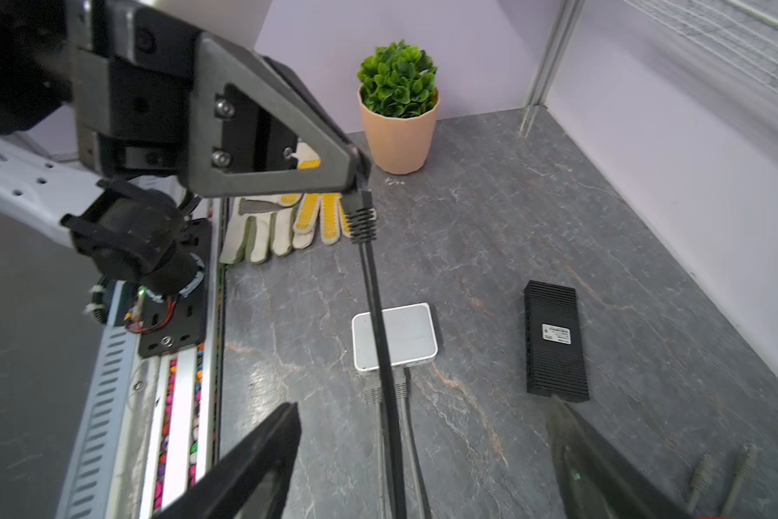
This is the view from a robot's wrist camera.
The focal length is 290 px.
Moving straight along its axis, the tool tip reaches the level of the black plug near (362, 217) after 7 cm.
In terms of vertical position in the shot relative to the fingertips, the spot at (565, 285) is further up.
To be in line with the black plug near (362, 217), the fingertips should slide 3 cm to the left.
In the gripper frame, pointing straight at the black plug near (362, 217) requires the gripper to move up.
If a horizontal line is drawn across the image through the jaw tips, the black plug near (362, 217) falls above it.
